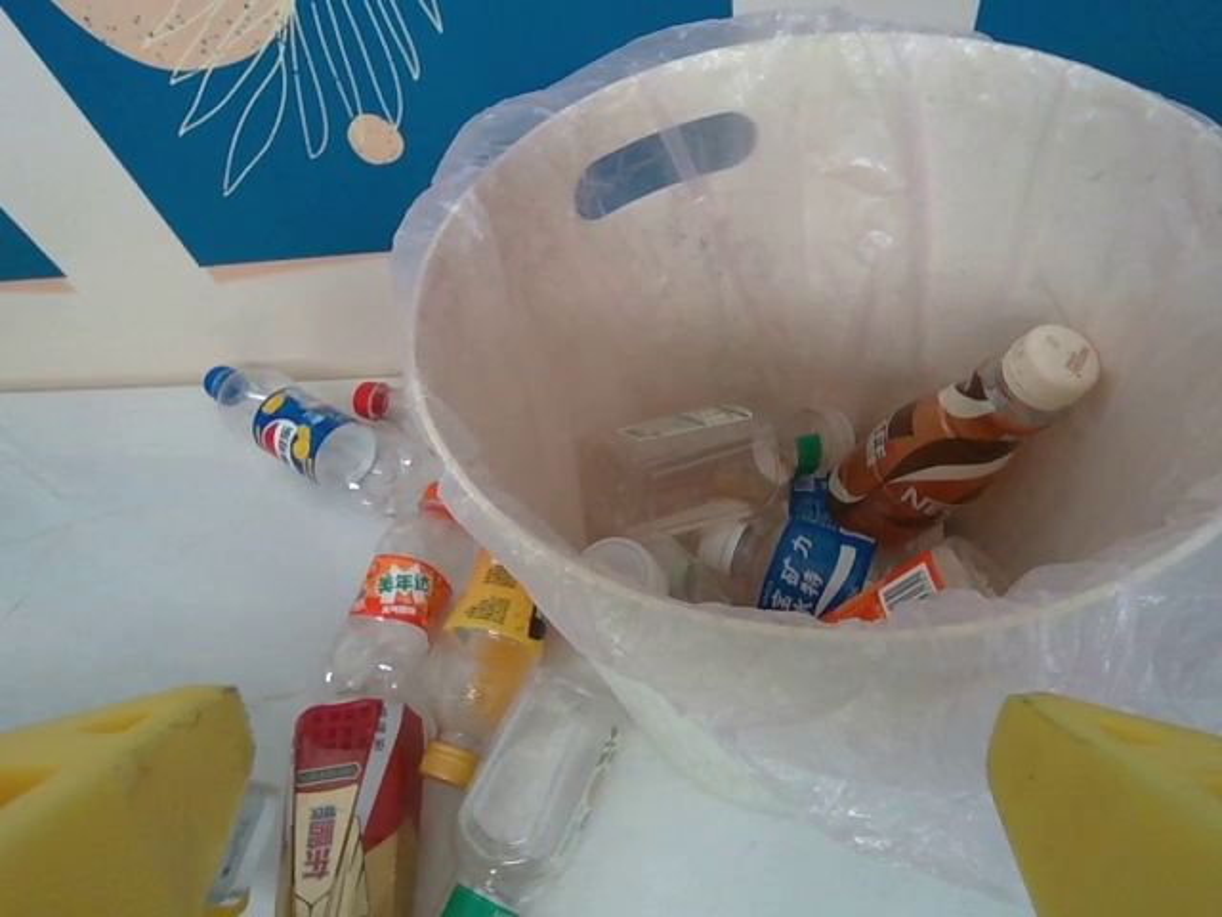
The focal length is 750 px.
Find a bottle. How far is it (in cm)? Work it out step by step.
Pixel: (940, 449)
Endpoints: (935, 394), (994, 475)
Size in pixels = sqrt((994 - 935)^2 + (475 - 394)^2) = 100 px
Real size ≈ 4.6 cm
Depth = focal length * real size / size in pixels = 750 * 4.6 / 100 = 34.5 cm
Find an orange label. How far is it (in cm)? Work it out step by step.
Pixel: (405, 591)
Endpoints: (366, 582), (448, 599)
Size in pixels = sqrt((448 - 366)^2 + (599 - 582)^2) = 84 px
Real size ≈ 5.2 cm
Depth = focal length * real size / size in pixels = 750 * 5.2 / 84 = 46.4 cm
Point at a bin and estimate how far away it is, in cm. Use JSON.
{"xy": [787, 209], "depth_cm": 36.1}
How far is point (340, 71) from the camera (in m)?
0.442
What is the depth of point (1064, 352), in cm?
29.9
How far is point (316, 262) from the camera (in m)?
0.569
